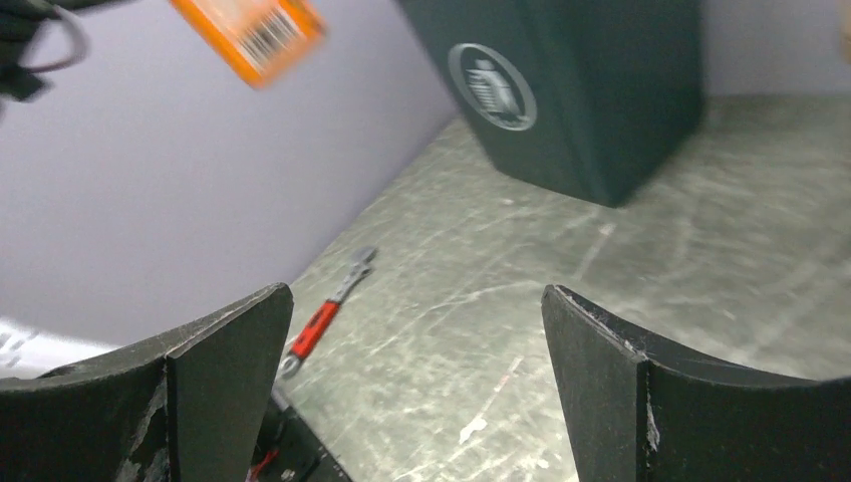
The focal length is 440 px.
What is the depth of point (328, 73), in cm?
81.2
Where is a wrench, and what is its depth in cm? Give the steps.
Location: (311, 333)
Opposite edges: (284, 378), (372, 247)
Size in the image = sqrt((372 - 284)^2 + (378 - 247)^2) = 158 px
Physical size: about 25.2 cm
Depth = focal length * physical size / size in the image = 440 * 25.2 / 158 = 70.2 cm
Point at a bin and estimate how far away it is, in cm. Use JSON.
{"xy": [571, 74], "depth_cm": 43.6}
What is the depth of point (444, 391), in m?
0.504
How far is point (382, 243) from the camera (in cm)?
78.2
